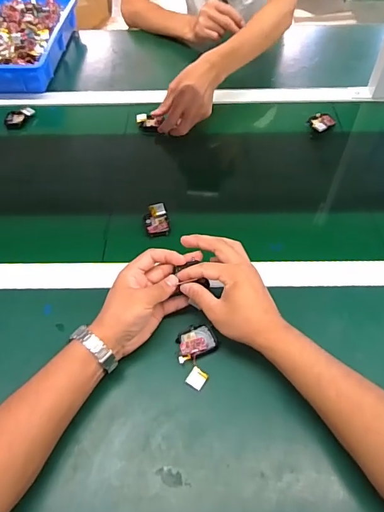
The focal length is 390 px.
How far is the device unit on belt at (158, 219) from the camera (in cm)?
60.0
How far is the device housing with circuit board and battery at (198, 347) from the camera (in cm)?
47.2
